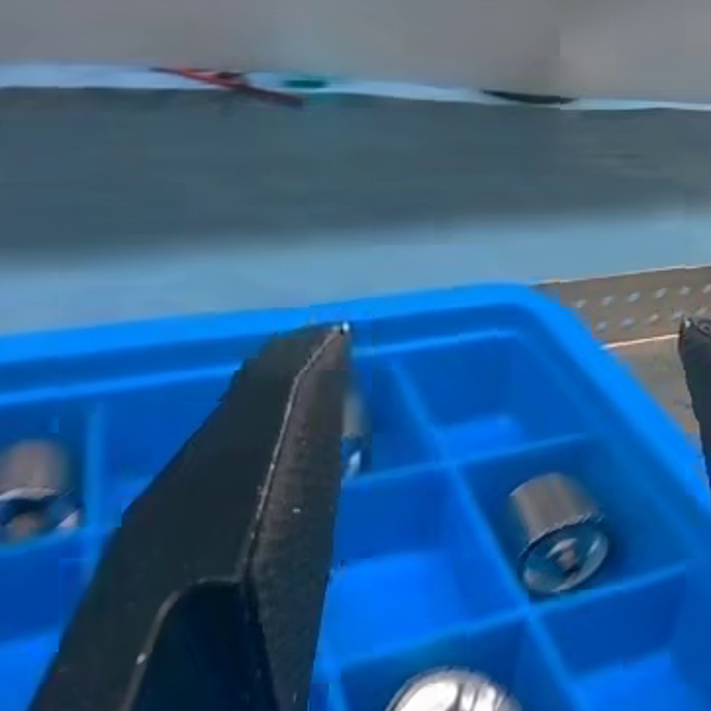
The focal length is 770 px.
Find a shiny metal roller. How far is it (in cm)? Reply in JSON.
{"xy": [563, 535], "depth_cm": 23.2}
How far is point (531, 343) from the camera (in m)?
0.286
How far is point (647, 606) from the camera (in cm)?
21.1
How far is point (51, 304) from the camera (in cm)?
36.0
